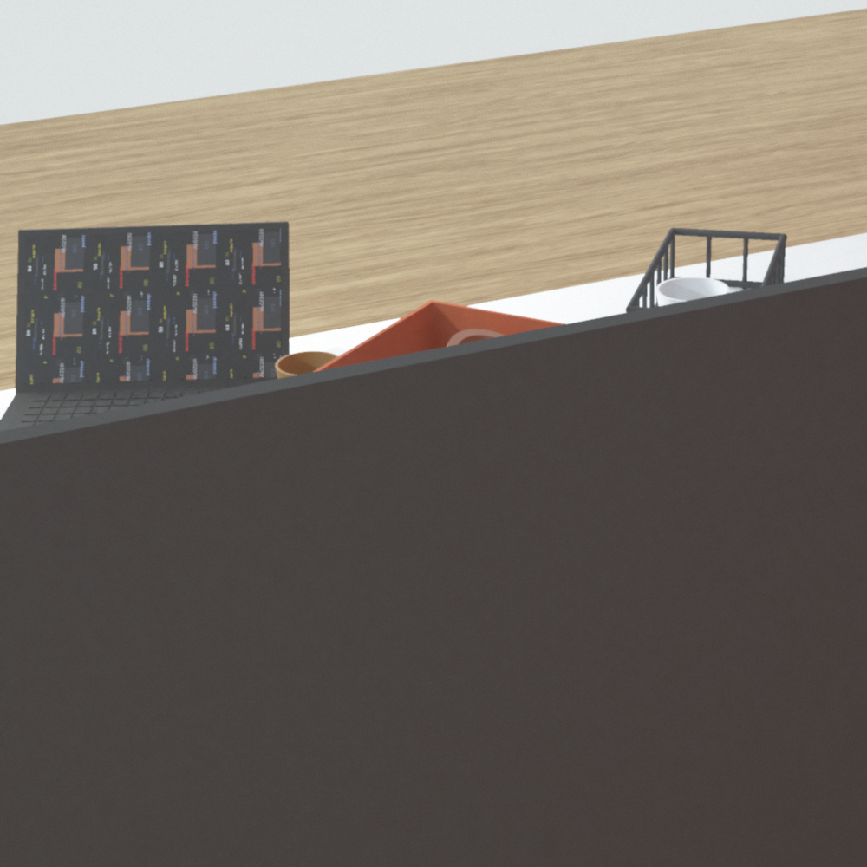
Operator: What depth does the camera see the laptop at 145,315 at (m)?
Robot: 2.08
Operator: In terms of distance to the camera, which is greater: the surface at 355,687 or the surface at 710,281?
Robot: surface at 710,281
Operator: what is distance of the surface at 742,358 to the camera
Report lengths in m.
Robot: 1.38
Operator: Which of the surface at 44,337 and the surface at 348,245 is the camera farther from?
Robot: surface at 348,245
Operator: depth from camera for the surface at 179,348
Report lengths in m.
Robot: 2.07
